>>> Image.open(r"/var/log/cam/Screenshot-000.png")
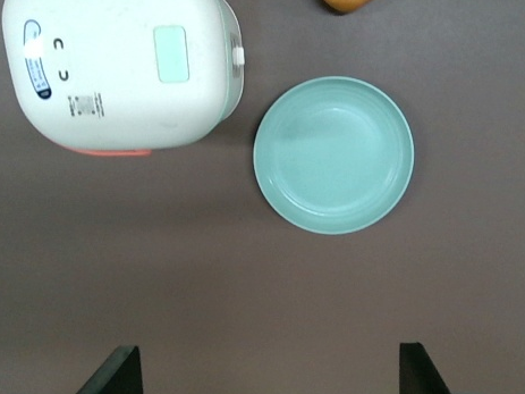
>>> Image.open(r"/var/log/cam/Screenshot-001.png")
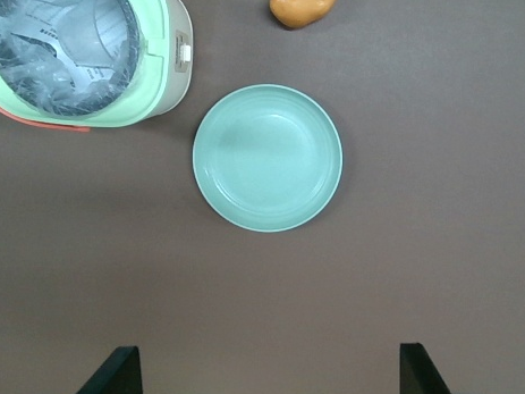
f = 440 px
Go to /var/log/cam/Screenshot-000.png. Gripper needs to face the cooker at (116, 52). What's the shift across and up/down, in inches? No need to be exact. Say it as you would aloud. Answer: six inches to the left / five inches up
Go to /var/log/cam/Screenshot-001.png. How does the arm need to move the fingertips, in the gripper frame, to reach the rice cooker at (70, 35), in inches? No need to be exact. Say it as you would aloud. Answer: eight inches to the left / six inches up / ten inches forward
